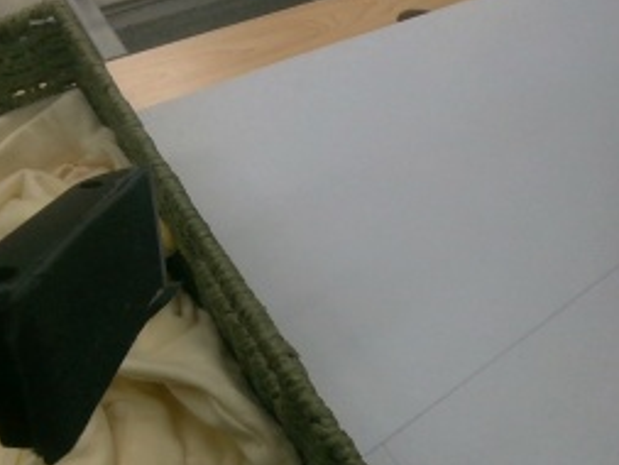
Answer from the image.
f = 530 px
When the spot at (309, 417) and the cream cloth near (174, 436) are compared by camera distance, the farther is the cream cloth near (174, 436).
A string stretched from the spot at (588, 351) to the cream cloth near (174, 436) would measure 226 millimeters.
Checking the spot at (309, 429) against the spot at (177, 414), the one with less depth is the spot at (309, 429).
From the lens, the spot at (47, 407) is about 68 millimeters away.
